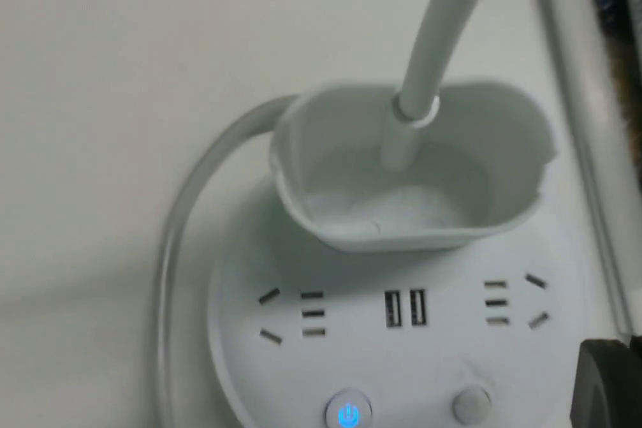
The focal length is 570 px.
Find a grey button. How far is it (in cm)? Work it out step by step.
Location: (470, 402)
Opposite edges: (452, 412), (490, 400)
Size in the image = √((490 - 452)² + (412 - 400)²) = 40 px
Physical size ≈ 1.3 cm
Depth = focal length × physical size / size in the image = 570 × 1.3 / 40 = 18.5 cm
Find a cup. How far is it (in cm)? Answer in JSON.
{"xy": [410, 173], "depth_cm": 19.7}
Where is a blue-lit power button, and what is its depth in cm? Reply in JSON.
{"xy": [349, 415], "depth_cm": 19.5}
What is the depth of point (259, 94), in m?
0.230
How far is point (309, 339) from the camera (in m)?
0.197
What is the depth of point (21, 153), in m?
0.221
